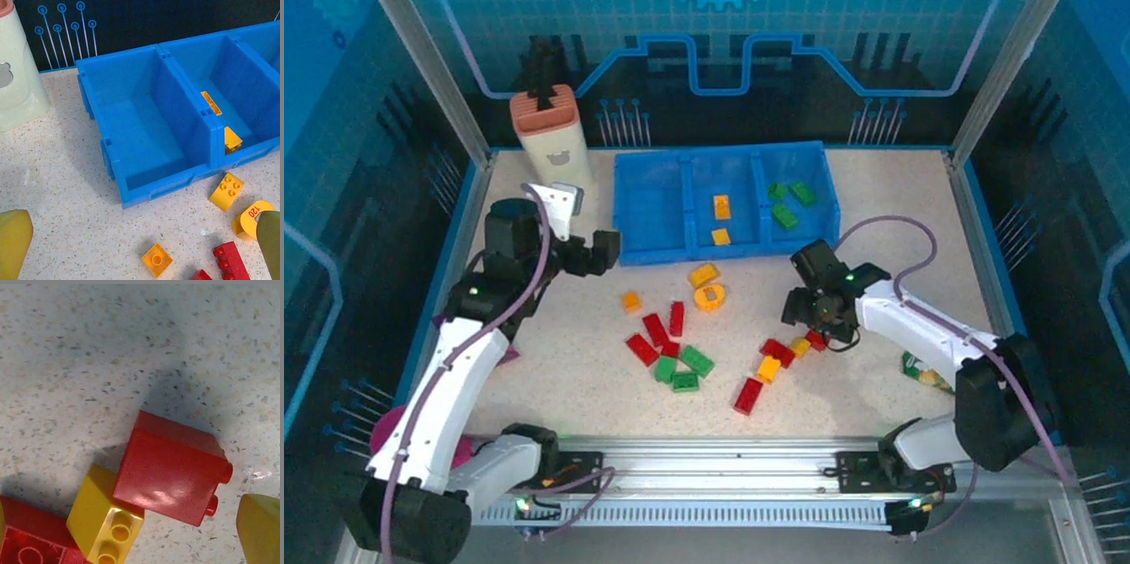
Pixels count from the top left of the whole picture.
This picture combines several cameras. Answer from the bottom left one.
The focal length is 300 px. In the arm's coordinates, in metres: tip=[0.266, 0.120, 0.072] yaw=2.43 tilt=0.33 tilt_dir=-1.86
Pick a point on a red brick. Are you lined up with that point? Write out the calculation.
Red brick: pixel (172, 477)
Where the gripper would land: (129, 472)
Error right in the picture ~ 0.018 m
Error up in the picture ~ -0.002 m
Picture right, in the arm's axes = (cos(yaw), sin(yaw)) = (cos(2.43), sin(2.43)) = (-0.757, 0.653)
Picture up, in the arm's axes = (-sin(yaw), cos(yaw)) = (-0.653, -0.757)
Move = error right * picture right + error up * picture up = 0.018 * (-0.757, 0.653) + (-0.002) * (-0.653, -0.757) = (-0.012, 0.013) m
Goal = tip + move = (0.266, 0.120) + (-0.012, 0.013) = (0.254, 0.133) m
Distance to move = sqrt((-0.012)**2 + 0.013**2) = 0.018 m
Lined up (within 0.02 m)? 0.018 < 0.02, so yes
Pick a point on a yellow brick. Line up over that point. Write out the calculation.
Yellow brick: pixel (105, 521)
Where the gripper would land: (129, 472)
Error right in the picture ~ -0.011 m
Error up in the picture ~ -0.024 m
Picture right, in the arm's axes = (cos(yaw), sin(yaw)) = (cos(2.43), sin(2.43)) = (-0.757, 0.653)
Picture up, in the arm's axes = (-sin(yaw), cos(yaw)) = (-0.653, -0.757)
Move = error right * picture right + error up * picture up = -0.011 * (-0.757, 0.653) + (-0.024) * (-0.653, -0.757) = (0.024, 0.011) m
Goal = tip + move = (0.266, 0.120) + (0.024, 0.011) = (0.290, 0.131) m
Distance to move = sqrt(0.024**2 + 0.011**2) = 0.026 m
Already lined up (within 0.02 m)? 0.026 >= 0.02, so no
